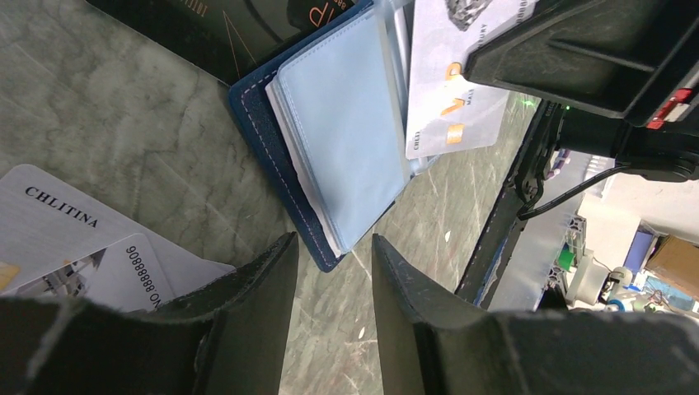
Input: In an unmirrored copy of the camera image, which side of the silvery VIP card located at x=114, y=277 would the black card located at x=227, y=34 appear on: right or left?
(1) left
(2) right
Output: 2
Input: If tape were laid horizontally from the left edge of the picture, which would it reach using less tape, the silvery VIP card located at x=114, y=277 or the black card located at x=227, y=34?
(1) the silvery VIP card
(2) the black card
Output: 1
